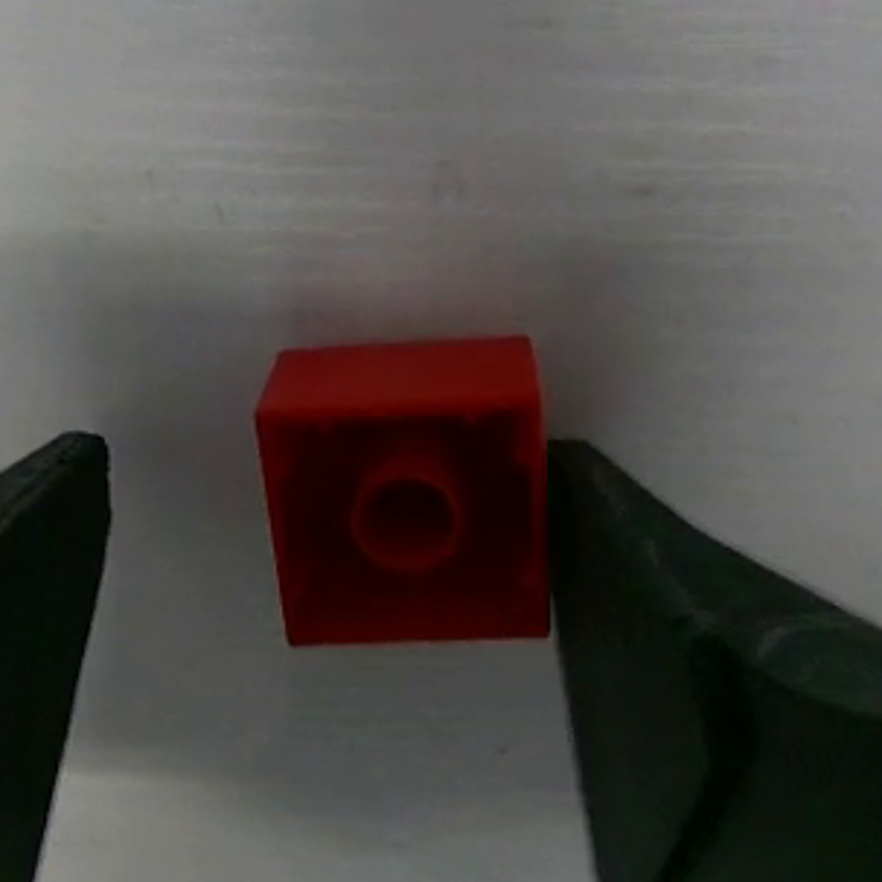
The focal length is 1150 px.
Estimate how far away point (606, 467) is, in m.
0.130
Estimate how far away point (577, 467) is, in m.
0.131
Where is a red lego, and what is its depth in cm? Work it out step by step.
Pixel: (400, 446)
Opposite edges: (396, 345), (409, 639)
Size in pixels = sqrt((409 - 396)^2 + (639 - 345)^2) = 294 px
Real size: about 3.5 cm
Depth = focal length * real size / size in pixels = 1150 * 3.5 / 294 = 13.7 cm
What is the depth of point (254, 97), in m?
0.138
